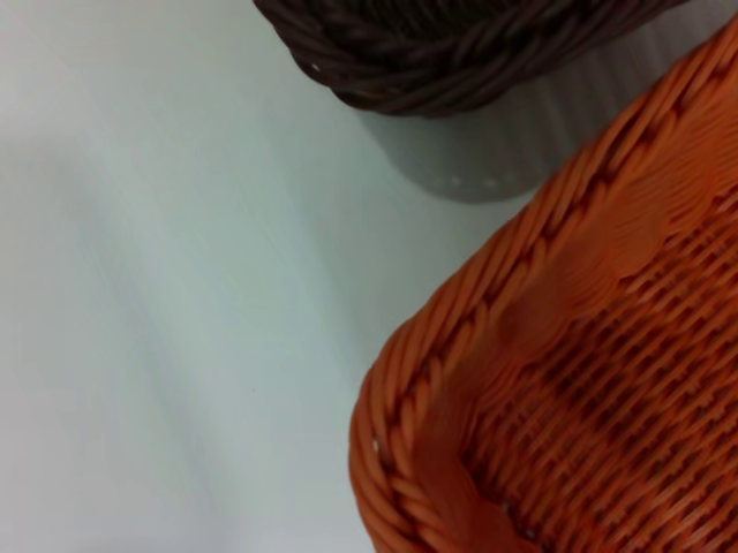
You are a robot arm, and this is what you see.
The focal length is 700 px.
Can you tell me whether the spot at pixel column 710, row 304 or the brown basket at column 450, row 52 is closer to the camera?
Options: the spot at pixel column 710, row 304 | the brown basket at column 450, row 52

the brown basket at column 450, row 52

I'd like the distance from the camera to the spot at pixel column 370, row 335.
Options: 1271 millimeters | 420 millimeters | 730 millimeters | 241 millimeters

241 millimeters

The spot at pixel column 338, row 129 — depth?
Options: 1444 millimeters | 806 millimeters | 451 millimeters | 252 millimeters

252 millimeters

